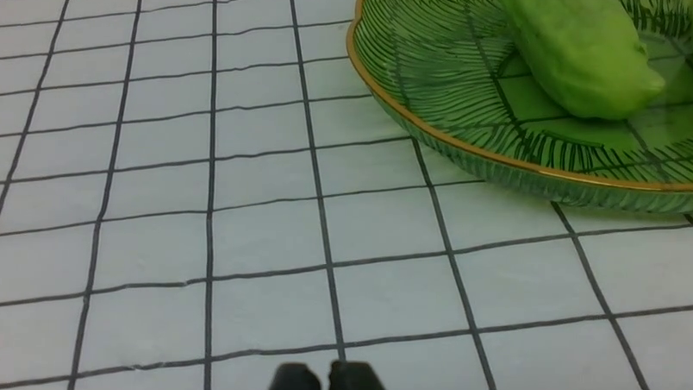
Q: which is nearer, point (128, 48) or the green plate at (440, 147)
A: The green plate at (440, 147)
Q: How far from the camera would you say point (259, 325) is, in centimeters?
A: About 28.5 centimeters
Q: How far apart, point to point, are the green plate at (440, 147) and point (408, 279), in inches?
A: About 2.2 inches
